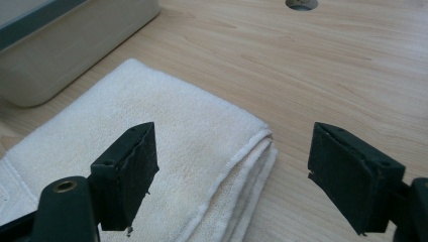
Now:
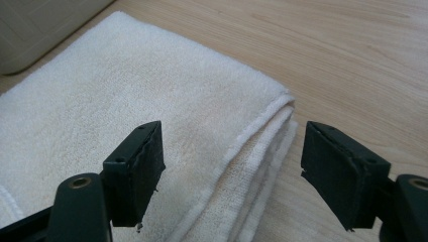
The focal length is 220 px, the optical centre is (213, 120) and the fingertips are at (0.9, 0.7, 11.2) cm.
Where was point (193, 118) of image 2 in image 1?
[192, 148]
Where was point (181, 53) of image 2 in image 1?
[182, 96]
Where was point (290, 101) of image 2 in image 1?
[268, 134]
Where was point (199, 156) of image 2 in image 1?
[197, 178]
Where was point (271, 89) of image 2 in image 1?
[252, 125]
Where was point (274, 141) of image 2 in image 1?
[256, 166]
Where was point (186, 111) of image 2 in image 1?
[186, 142]
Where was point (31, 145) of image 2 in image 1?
[65, 170]
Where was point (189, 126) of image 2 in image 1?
[189, 155]
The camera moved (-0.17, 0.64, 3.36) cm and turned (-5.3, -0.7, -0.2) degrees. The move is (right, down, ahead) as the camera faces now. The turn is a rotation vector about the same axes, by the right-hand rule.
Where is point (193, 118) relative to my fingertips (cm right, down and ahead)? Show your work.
Match in image 1: (192, 148)
Lens distortion: small
Without the rotation = (192, 148) rotated by (5.3, 0.7, 0.2) degrees = (195, 127)
Disparity in y = 127 - 118 = 9 px, too small to triangulate
Depth ≈ 12.2 cm
Right of the camera = (x - centre x) × depth / focal length = (193 - 213) × 12.2 / 220 = -1.1 cm
Down from the camera = (y - centre y) × depth / focal length = (118 - 120) × 12.2 / 220 = -0.1 cm
Offset = (right, down, depth) - fingertips = (-1.1, -0.1, 12.2) - (0.9, 0.7, 11.2) = (-2.0, -0.8, 1.0) cm
Would closing now pinch that exact spot? maybe
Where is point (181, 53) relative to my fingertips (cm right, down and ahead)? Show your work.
Match in image 1: (182, 96)
Lens distortion: small
Without the rotation = (182, 96) rotated by (5.3, 0.7, 0.2) degrees = (184, 75)
Disparity in y = 75 - 53 = 22 px
Pixels from centre = 75 - 120 = -45 px
Depth = (focal length × move down - pixels from centre × move ahead) / disparity = (220 × 0.64 - (-45) × 3.36) / 22 = (140.8 - (-151.2)) / 22 = 292 / 22 = 13.3 cm
Right of the camera = (x - centre x) × depth / focal length = (181 - 213) × 13.3 / 220 = -1.9 cm
Down from the camera = (y - centre y) × depth / focal length = (53 - 120) × 13.3 / 220 = -4.1 cm
Offset = (right, down, depth) - fingertips = (-1.9, -4.1, 13.3) - (0.9, 0.7, 11.2) = (-2.8, -4.8, 2.1) cm
Would closing now pinch that exact spot? no
